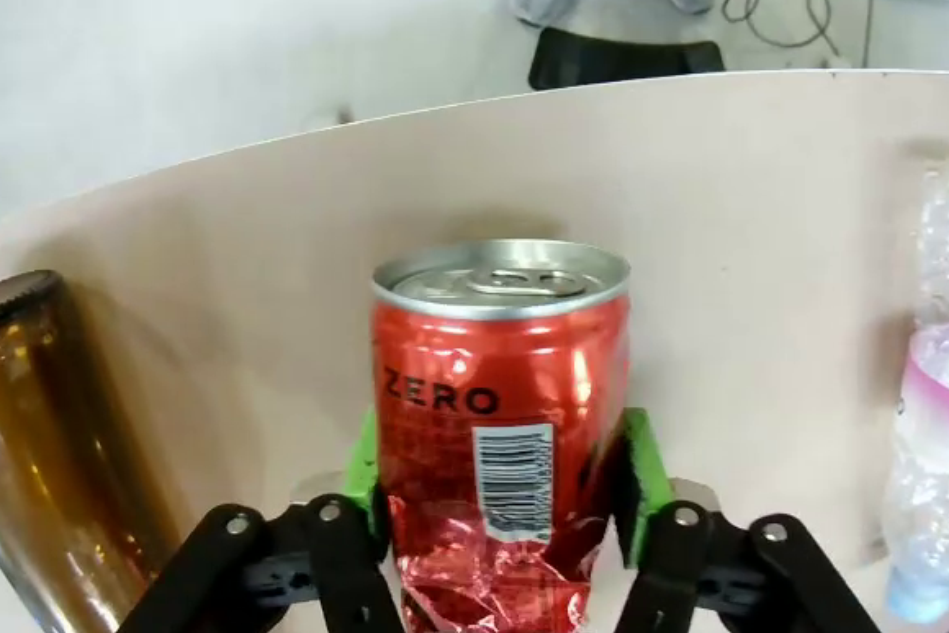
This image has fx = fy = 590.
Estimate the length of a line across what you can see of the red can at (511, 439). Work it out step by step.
Physical size: about 4.7 cm
Edges: (380, 439), (611, 439)
Size in the image = 611 - 380 = 231 px
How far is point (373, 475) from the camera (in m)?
0.124
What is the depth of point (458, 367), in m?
0.102
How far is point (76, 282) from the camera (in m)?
0.133
